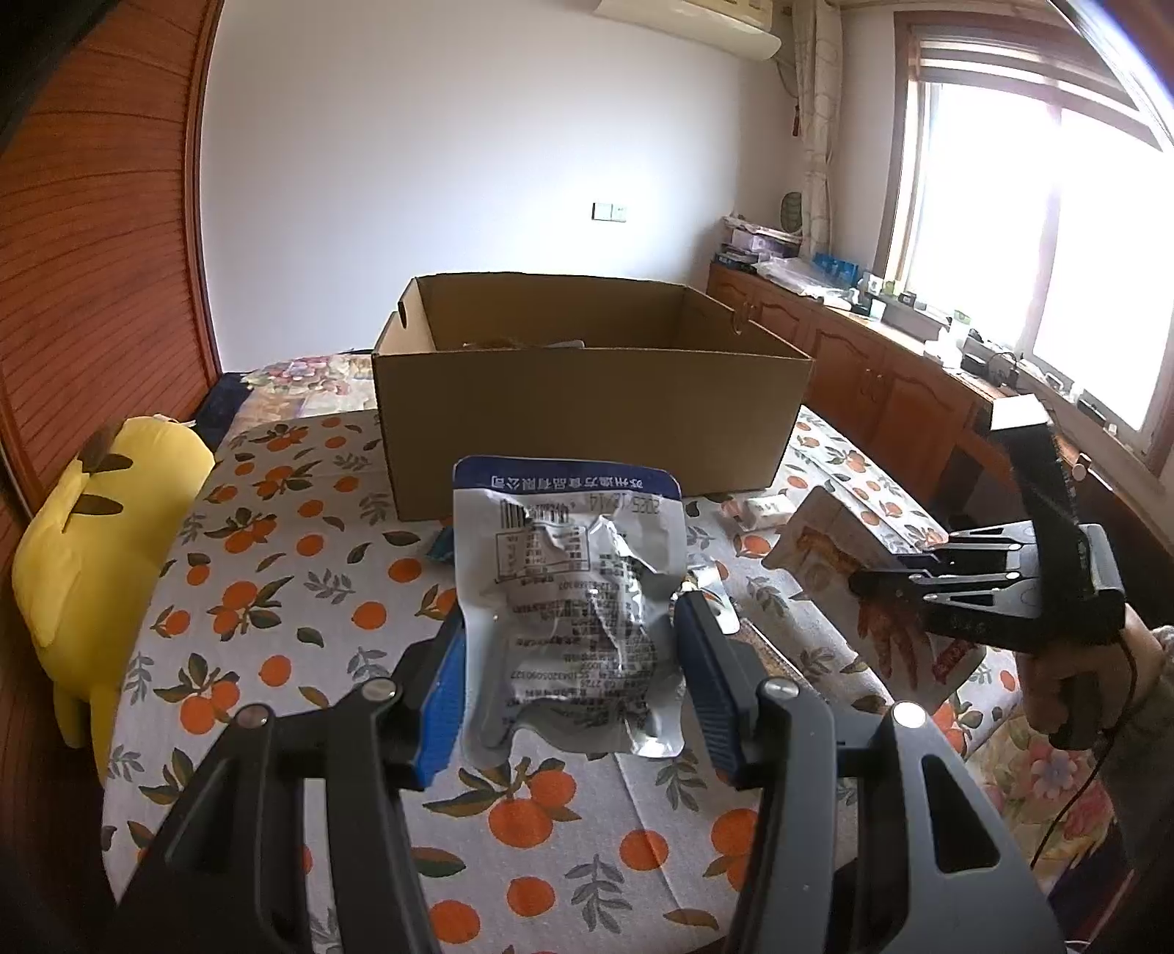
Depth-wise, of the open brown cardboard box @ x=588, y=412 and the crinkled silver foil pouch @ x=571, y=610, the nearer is the crinkled silver foil pouch.
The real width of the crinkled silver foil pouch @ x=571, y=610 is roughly 2.0 inches.
